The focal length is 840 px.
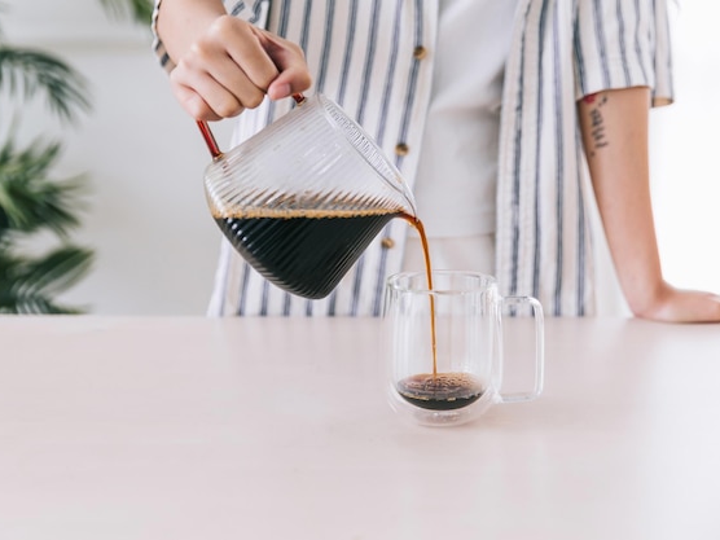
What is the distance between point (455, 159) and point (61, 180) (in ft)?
4.59

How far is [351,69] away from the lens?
114 centimetres

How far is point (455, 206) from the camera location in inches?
46.5

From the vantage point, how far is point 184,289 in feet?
7.83

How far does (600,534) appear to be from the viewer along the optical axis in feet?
1.64

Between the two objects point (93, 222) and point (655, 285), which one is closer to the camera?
point (655, 285)

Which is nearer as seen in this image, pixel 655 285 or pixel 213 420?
pixel 213 420

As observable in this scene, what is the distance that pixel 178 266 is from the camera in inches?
93.0

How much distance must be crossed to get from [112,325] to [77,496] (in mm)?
509

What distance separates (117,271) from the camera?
2345mm

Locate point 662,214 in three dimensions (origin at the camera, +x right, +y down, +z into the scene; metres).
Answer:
(0.88, -0.16, 2.46)

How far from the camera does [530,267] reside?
121 cm

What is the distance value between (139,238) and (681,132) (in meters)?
1.56

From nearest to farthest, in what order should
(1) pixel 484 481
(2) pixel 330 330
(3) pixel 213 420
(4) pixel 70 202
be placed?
(1) pixel 484 481
(3) pixel 213 420
(2) pixel 330 330
(4) pixel 70 202

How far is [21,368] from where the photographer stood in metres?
0.85

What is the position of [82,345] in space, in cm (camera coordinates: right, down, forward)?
(-31, 8, 94)

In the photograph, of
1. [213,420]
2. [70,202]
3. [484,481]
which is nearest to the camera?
[484,481]

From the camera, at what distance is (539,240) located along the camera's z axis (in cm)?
120

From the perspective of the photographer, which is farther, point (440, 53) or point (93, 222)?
point (93, 222)

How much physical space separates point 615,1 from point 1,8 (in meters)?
1.65

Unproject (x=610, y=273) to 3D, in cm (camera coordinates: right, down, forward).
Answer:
(74, 1, 252)

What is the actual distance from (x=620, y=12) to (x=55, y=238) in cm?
168

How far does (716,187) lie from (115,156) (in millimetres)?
1678
